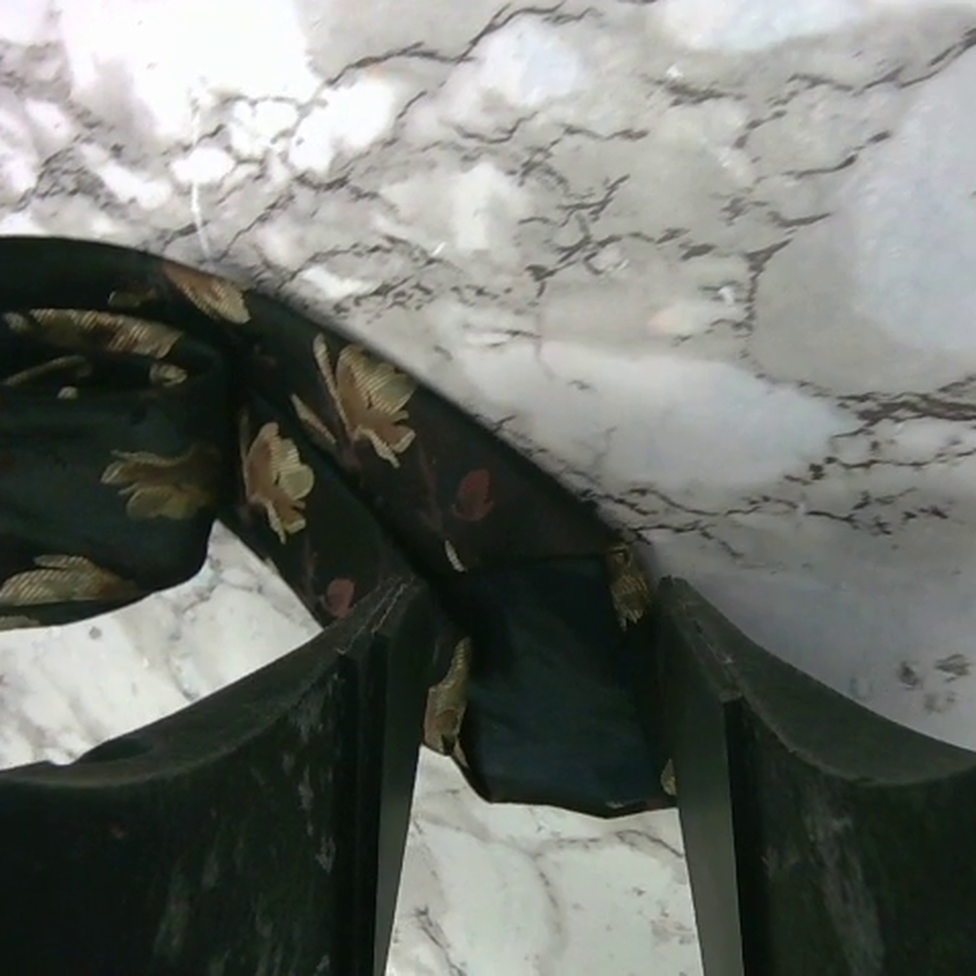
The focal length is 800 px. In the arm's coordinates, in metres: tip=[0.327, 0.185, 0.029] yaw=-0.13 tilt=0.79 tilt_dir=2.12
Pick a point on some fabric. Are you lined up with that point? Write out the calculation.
Fabric: pixel (114, 397)
Where the gripper would land if lowered straight down: (565, 582)
Error right in the picture ≈ -0.088 m
Error up in the picture ≈ 0.035 m
Picture right, in the arm's axes = (cos(yaw), sin(yaw)) = (cos(-0.13), sin(-0.13)) = (0.992, -0.130)
Picture up, in the arm's axes = (-sin(yaw), cos(yaw)) = (0.130, 0.992)
Move = error right × picture right + error up × picture up = -0.088 × (0.992, -0.130) + 0.035 × (0.130, 0.992) = (-0.083, 0.046) m
Target = tip + move = (0.327, 0.185) + (-0.083, 0.046) = (0.244, 0.231) m
Length of the move = √((-0.083)² + 0.046²) = 0.095 m
Lined up (within 0.02 m)? 0.095 ≥ 0.02, so no
